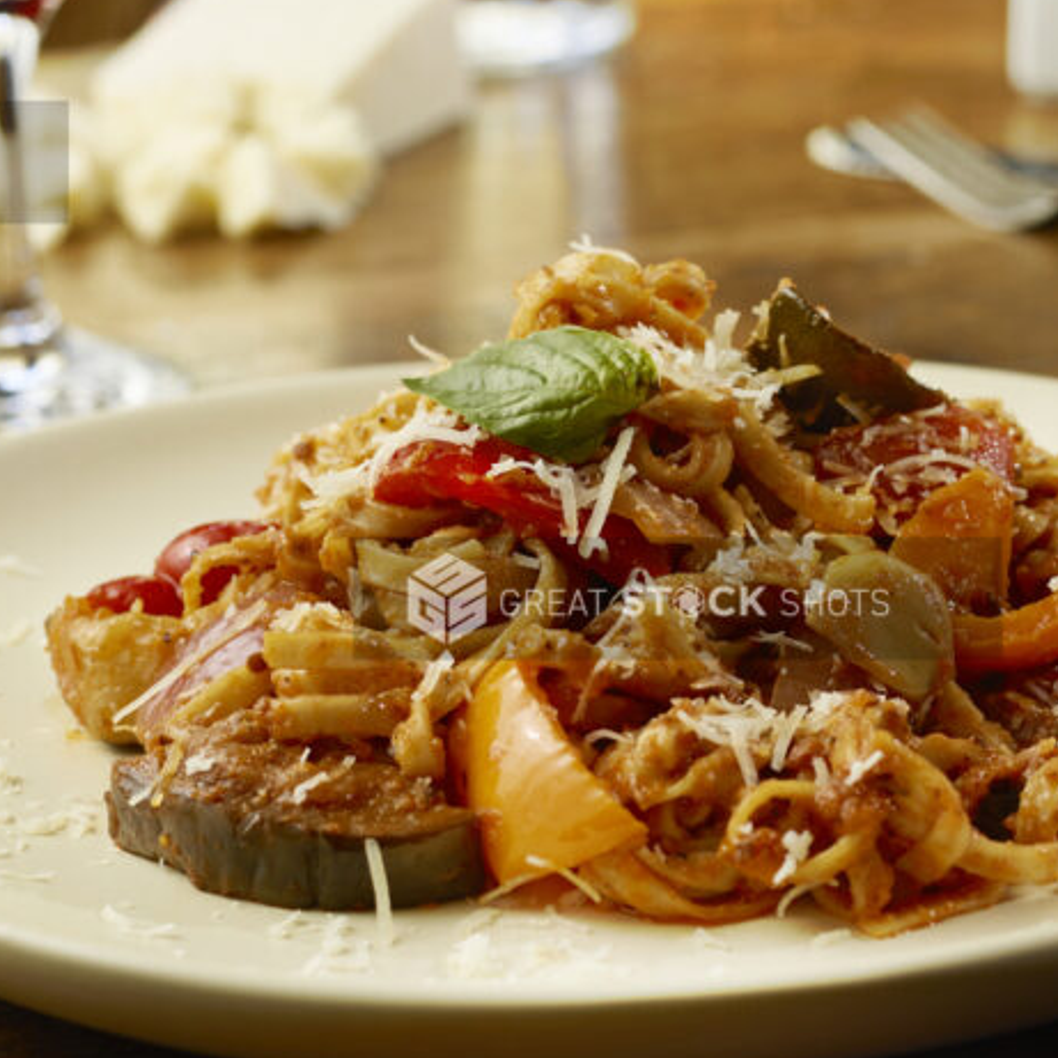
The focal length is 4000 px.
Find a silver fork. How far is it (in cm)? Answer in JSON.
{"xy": [1054, 200], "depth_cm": 89.7}
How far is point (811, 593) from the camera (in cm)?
55.4
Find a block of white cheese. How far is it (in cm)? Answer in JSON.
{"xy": [306, 37], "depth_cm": 95.4}
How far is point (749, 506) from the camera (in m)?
0.58
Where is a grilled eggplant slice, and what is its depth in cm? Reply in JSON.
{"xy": [294, 829], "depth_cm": 51.8}
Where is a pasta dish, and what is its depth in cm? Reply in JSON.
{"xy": [641, 639], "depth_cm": 55.1}
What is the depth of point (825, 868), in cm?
51.1
